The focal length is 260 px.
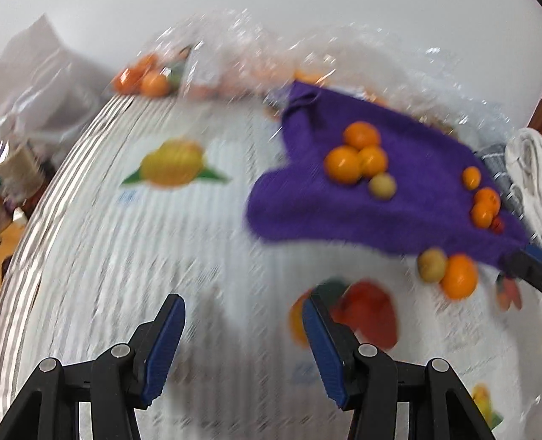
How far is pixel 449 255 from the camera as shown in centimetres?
20.0

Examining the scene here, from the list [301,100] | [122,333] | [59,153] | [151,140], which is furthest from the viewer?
[59,153]

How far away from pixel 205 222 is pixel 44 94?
1.070 ft

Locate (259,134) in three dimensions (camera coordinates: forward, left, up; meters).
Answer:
(0.259, 0.010, 0.089)

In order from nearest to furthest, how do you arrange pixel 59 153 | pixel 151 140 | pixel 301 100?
pixel 151 140, pixel 301 100, pixel 59 153

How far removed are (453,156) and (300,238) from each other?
343 millimetres

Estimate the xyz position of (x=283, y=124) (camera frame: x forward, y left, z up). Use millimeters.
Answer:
(226, -12, 87)

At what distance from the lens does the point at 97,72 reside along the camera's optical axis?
1.140 ft

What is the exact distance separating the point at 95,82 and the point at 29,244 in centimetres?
39.4

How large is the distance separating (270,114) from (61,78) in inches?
12.32

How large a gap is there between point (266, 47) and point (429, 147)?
0.904 feet

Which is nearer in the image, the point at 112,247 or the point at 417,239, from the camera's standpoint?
the point at 112,247

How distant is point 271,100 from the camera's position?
270 millimetres

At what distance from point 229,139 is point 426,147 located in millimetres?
296

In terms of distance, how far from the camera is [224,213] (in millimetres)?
186

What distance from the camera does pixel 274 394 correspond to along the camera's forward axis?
11.7 cm

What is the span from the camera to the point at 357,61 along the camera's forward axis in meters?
0.320

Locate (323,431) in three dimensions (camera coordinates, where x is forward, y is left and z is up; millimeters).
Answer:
(106, -33, -115)

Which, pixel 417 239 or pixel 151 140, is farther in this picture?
pixel 151 140

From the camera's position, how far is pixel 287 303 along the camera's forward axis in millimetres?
153

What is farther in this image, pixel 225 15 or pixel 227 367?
pixel 225 15

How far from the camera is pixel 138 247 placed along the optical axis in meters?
0.153

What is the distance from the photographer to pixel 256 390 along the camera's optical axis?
11.6cm
